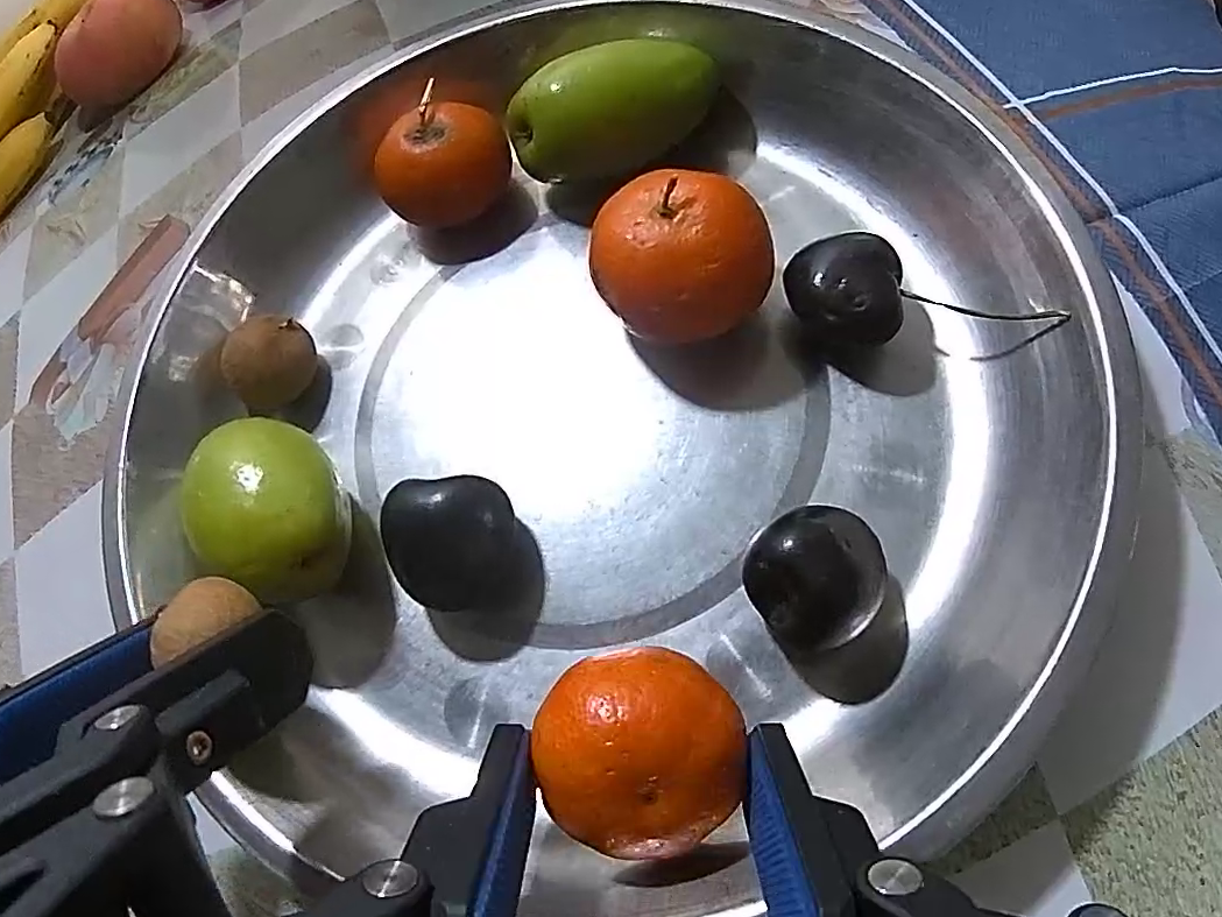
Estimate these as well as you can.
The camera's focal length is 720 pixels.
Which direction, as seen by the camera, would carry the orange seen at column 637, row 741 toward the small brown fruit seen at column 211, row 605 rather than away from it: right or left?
left
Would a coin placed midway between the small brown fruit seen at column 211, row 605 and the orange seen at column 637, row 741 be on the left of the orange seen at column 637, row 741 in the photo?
yes
